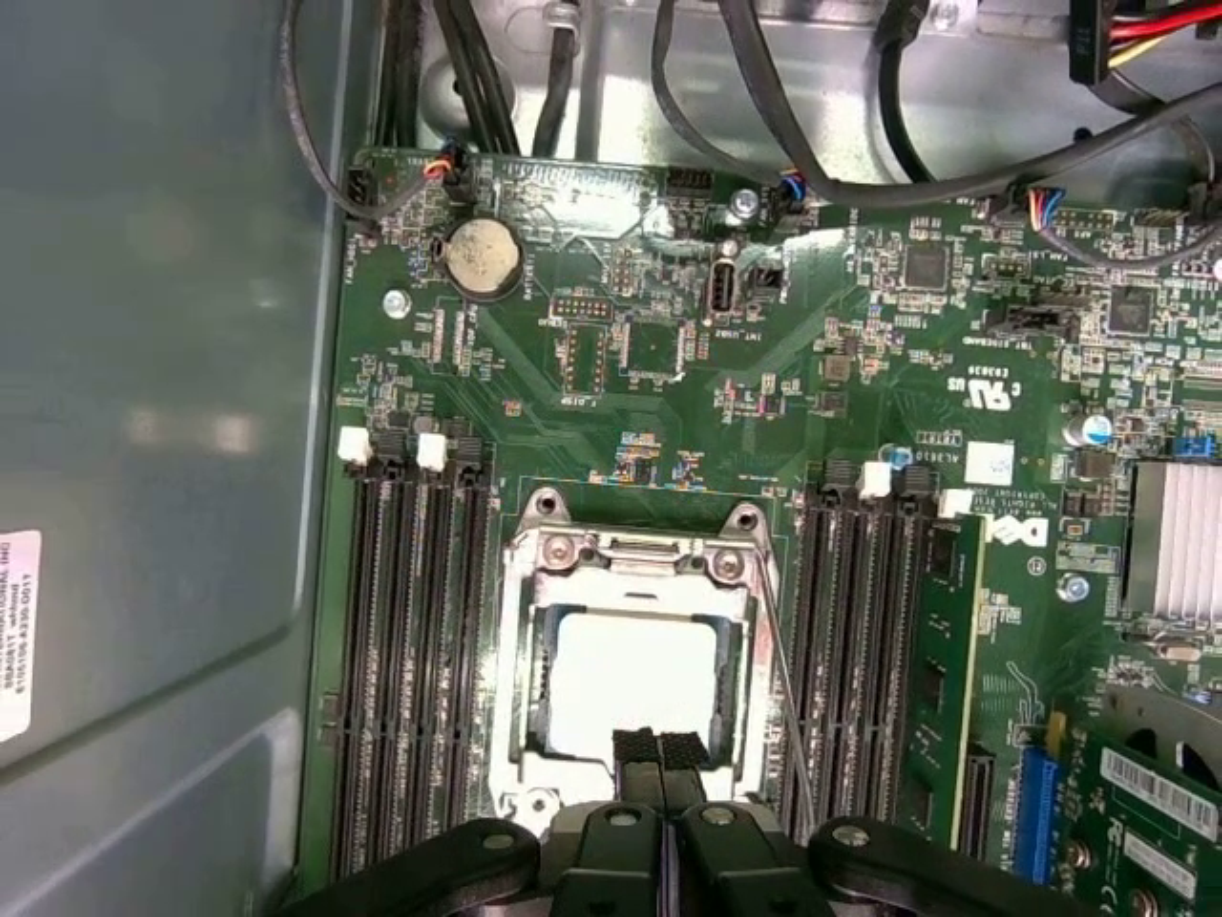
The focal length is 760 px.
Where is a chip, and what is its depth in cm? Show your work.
Pixel: (1131, 310)
Opposite edges: (1128, 335), (1132, 287)
Size in the image = sqrt((1132 - 1128)^2 + (335 - 287)^2) = 48 px
Real size: about 1.3 cm
Distance from the camera = focal length * real size / size in the image = 760 * 1.3 / 48 = 20.6 cm
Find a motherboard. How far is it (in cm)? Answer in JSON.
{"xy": [707, 453], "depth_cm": 21.1}
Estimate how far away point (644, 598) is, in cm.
20.4
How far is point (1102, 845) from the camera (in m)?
0.180
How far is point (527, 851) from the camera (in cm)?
10.3
